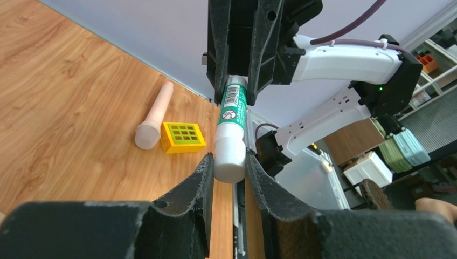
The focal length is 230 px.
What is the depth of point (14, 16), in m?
0.47
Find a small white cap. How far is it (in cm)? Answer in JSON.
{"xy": [229, 145], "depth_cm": 13.6}
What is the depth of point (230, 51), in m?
0.24
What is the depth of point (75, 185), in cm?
36.2
